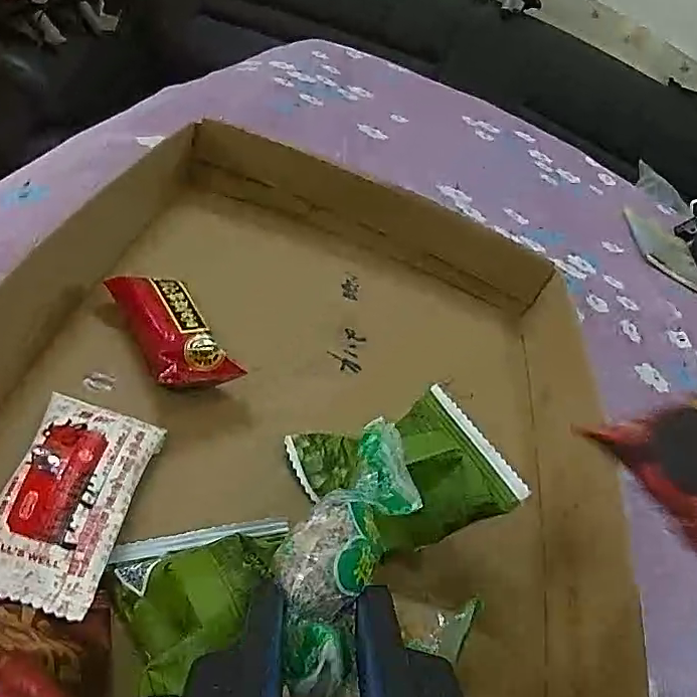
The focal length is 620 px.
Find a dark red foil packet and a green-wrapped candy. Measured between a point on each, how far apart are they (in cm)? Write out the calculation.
Dark red foil packet: pixel (182, 353), depth ≈ 19.6 cm
Green-wrapped candy: pixel (462, 476), depth ≈ 17.9 cm
Gap across the image ≈ 9.4 cm
Depth gap = 19.6 - 17.9 = 1.7 cm
Total distance = sqrt(gap across the image^2 + depth gap^2) = sqrt(9.4^2 + 1.7^2) = 9.6 cm
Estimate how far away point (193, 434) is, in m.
0.196
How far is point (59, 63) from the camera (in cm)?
97.7
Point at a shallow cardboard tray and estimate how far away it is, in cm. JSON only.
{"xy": [350, 294], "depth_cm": 27.5}
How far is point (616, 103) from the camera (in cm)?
122.3
